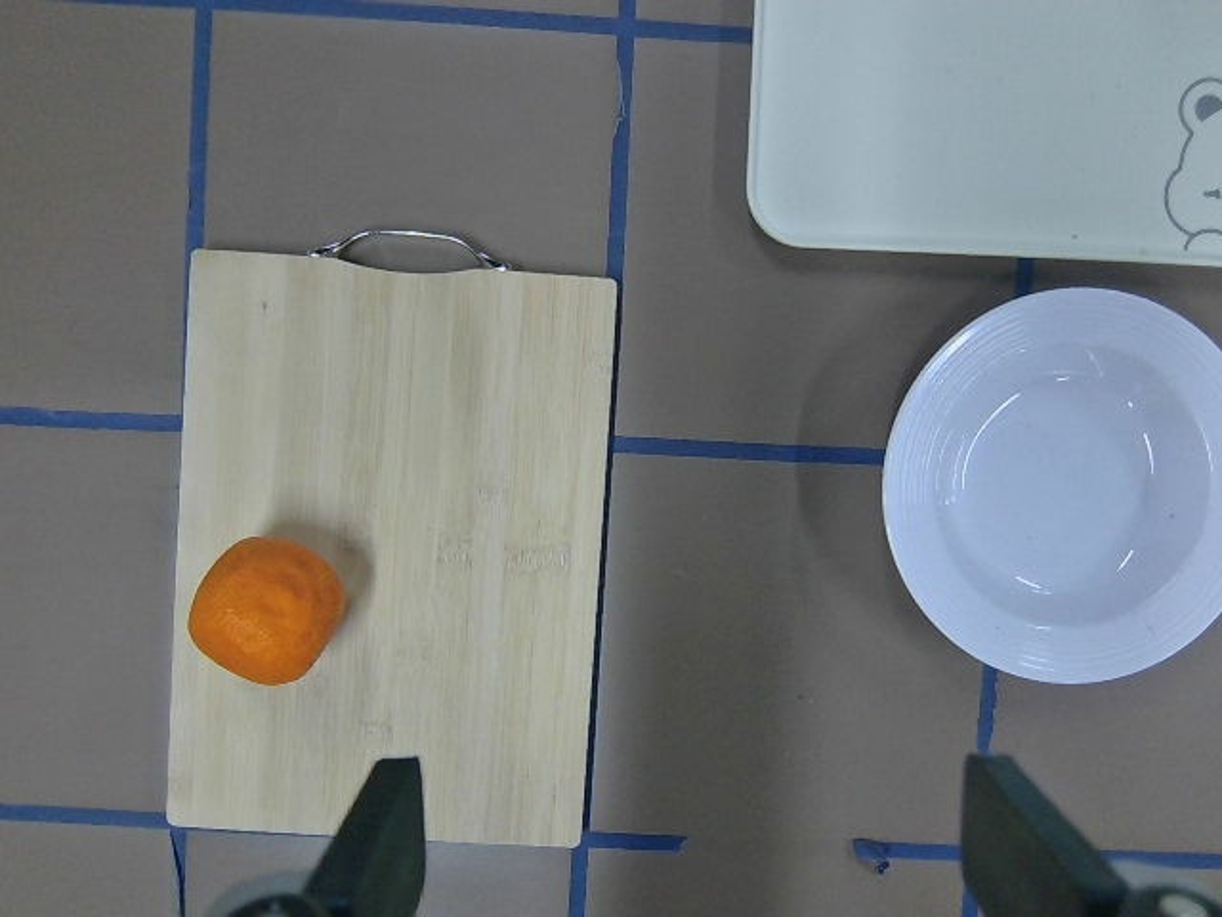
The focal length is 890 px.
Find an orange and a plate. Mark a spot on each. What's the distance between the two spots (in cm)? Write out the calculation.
Orange: pixel (264, 619), depth ≈ 44.3 cm
Plate: pixel (1051, 476), depth ≈ 52.3 cm
Difference in the image plane ≈ 43.8 cm
Depth difference = 52.3 - 44.3 = 8.0 cm
Straight-line distance = √(difference in the image plane² + depth difference²) = √(43.8² + 8.0²) = 44.5 cm
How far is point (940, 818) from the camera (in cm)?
53.8
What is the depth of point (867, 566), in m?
0.529
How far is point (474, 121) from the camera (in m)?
0.510
